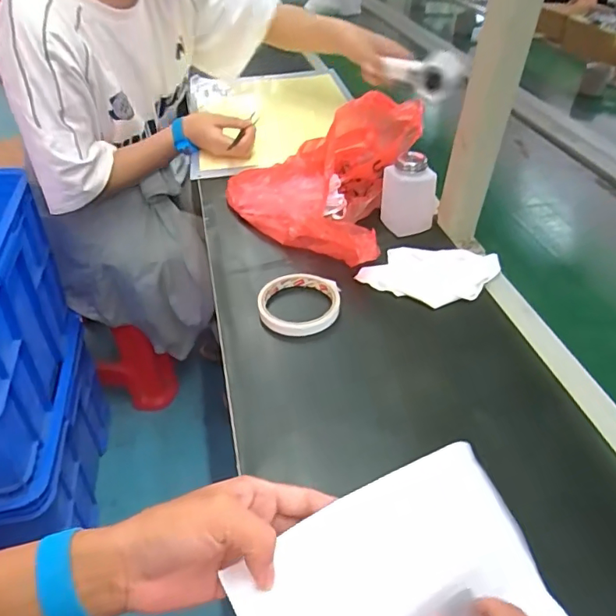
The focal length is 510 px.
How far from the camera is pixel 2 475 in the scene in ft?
2.575

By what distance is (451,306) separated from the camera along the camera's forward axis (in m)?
0.551

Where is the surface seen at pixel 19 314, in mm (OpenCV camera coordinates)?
(-474, 11, 830)

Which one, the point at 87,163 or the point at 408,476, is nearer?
the point at 408,476

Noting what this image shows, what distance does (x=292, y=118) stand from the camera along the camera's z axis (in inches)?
44.16

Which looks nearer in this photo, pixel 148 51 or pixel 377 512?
pixel 377 512

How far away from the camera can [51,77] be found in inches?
28.57

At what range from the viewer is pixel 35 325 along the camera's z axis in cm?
90.8

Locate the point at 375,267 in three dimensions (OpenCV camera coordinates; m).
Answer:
(0.081, -0.048, 0.609)

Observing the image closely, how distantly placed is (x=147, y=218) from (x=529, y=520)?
0.868m

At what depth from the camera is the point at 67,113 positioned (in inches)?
30.03

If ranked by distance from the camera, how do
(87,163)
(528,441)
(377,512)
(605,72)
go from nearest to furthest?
(377,512), (528,441), (87,163), (605,72)

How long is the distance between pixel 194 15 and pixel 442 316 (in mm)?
722

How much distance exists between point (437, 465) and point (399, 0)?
2.142 m

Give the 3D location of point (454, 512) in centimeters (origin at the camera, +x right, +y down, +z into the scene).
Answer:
(10.0, 14.0, 34.6)

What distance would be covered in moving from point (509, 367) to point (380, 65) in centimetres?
56.4

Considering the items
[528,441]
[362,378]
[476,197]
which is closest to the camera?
[528,441]

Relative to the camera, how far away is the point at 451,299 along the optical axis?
0.556 metres

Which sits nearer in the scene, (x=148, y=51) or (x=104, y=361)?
(x=148, y=51)

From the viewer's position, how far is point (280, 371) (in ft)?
1.852

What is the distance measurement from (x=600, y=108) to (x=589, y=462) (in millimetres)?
941

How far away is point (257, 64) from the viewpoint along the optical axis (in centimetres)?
106.3

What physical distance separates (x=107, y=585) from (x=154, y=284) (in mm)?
844
